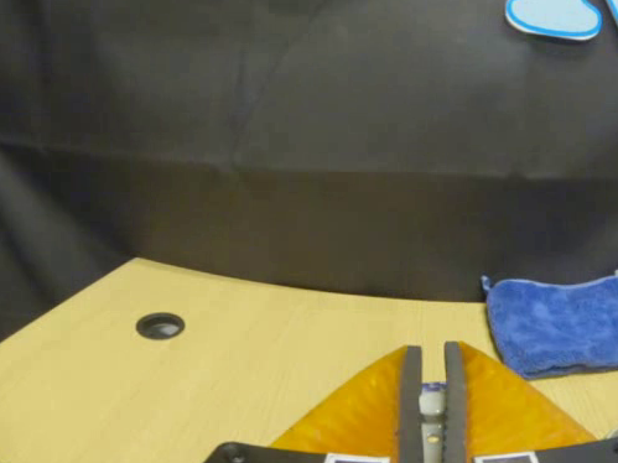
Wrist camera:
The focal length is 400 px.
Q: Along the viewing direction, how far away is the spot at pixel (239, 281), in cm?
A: The camera is 55.2cm from the spot at pixel (239, 281).
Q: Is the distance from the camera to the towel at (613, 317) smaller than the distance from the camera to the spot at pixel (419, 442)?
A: No
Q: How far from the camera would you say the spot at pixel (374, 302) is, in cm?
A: Looks like 50.0cm.
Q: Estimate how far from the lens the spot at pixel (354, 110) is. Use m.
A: 0.410m.
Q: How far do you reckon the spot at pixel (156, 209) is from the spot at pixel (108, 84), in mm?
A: Around 200mm.
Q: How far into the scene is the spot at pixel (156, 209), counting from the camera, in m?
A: I'd estimate 0.518m.
